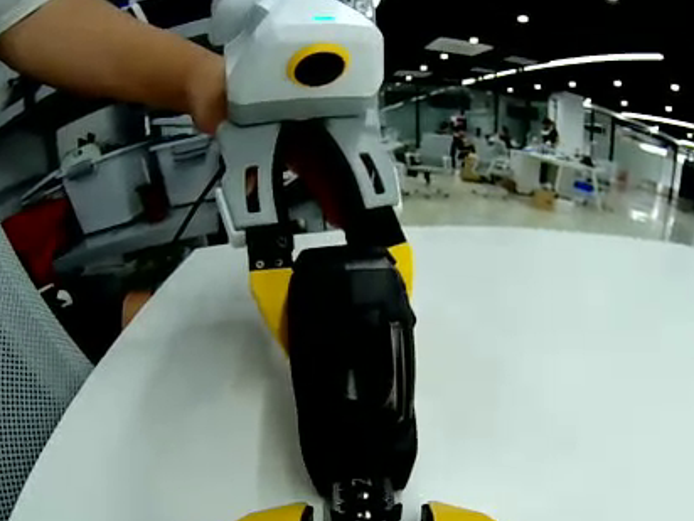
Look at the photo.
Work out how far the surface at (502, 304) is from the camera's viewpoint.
285 mm.
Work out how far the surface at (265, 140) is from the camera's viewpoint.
181 mm.
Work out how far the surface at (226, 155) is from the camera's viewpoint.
178 mm.
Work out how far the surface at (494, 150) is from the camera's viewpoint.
4827 mm.
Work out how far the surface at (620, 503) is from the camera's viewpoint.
98 mm.
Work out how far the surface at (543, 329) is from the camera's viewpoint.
245 mm.
